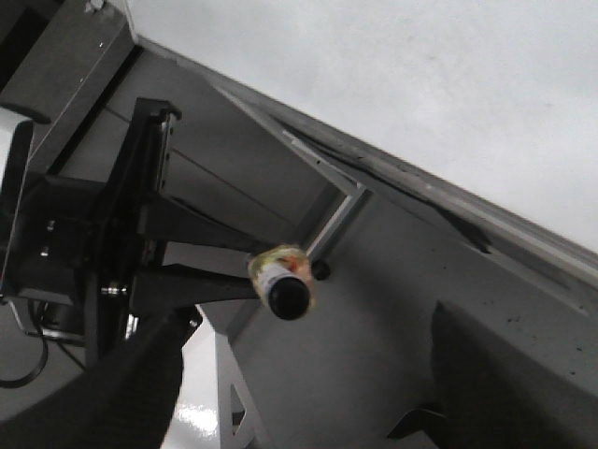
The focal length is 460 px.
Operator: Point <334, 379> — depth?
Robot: Around 1.25 meters.
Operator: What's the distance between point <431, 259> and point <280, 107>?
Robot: Around 0.87 meters.
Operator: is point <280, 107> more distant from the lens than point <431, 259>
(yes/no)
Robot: No.
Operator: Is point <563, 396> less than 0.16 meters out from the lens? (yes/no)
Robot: Yes.
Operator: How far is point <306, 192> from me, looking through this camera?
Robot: Around 1.38 meters.
